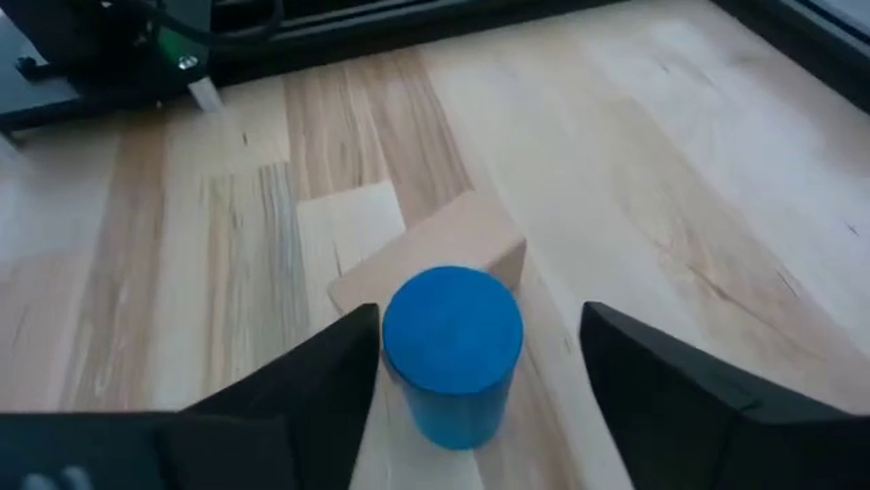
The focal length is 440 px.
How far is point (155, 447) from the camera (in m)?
0.035
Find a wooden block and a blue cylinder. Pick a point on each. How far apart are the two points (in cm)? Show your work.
Wooden block: at (442, 245), depth ≈ 14.2 cm
Blue cylinder: at (450, 350), depth ≈ 8.8 cm
Offset in the image plane ≈ 2.1 cm
Depth offset = 14.2 − 8.8 = 5.4 cm
Straight-line distance = √(offset in the image plane² + depth offset²) = √(2.1² + 5.4²) = 5.8 cm
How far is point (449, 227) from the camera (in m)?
0.147
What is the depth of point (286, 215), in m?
0.196
